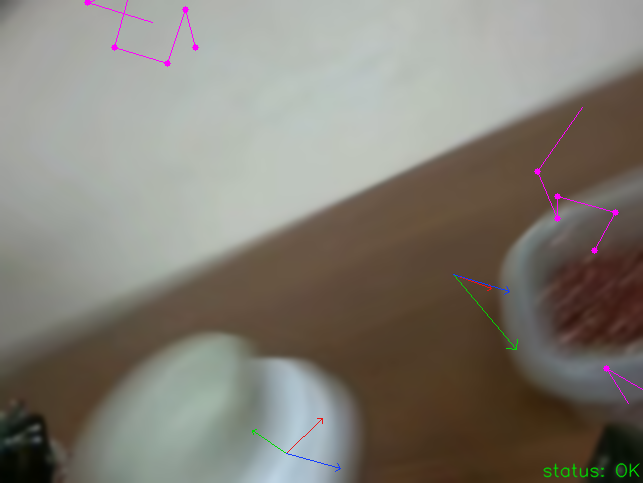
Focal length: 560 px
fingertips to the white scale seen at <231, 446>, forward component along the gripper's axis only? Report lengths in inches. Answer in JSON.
{"estimate_in": 5.9}
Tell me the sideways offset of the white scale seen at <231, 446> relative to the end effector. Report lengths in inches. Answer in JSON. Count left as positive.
{"left_in": 2.0}
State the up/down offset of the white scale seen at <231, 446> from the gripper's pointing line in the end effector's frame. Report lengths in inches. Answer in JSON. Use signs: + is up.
{"up_in": -5.9}
